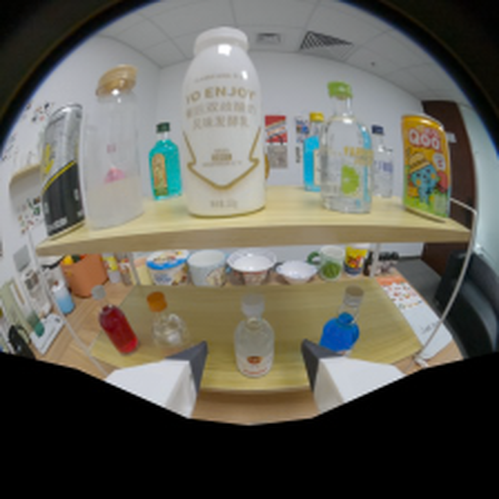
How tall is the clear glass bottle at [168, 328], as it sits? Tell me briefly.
It's 0.097 meters tall.
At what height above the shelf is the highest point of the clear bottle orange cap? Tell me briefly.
Its top is 0.098 meters up.
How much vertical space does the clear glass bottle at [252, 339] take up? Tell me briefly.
It stands 0.099 meters high.
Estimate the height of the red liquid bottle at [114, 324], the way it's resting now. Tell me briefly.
It's 0.094 meters tall.
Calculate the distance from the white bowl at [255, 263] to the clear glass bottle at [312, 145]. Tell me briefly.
Around 0.463 meters, point to point.
